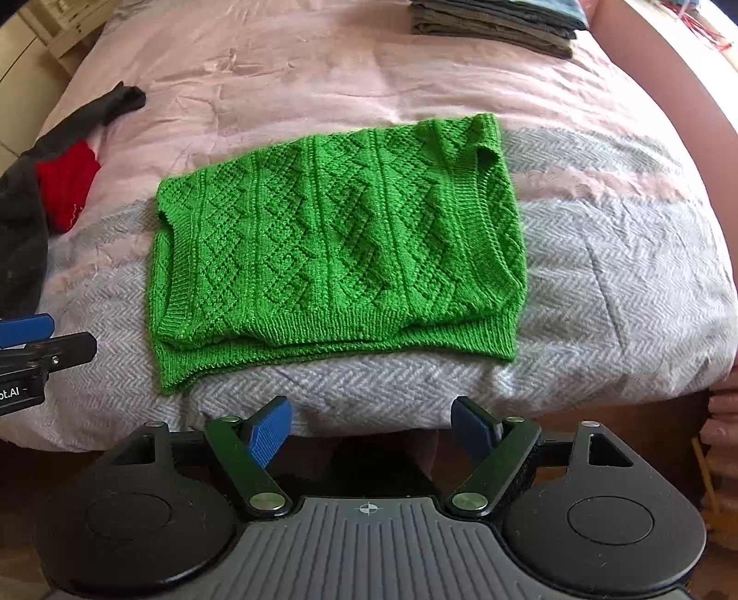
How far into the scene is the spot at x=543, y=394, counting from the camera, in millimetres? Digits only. 263
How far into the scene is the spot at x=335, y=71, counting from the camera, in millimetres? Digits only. 430
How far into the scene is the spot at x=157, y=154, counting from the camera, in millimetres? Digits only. 412
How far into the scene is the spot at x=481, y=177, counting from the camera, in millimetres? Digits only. 329
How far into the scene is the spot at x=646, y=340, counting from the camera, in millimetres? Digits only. 249
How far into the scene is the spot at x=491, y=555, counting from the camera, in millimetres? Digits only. 42
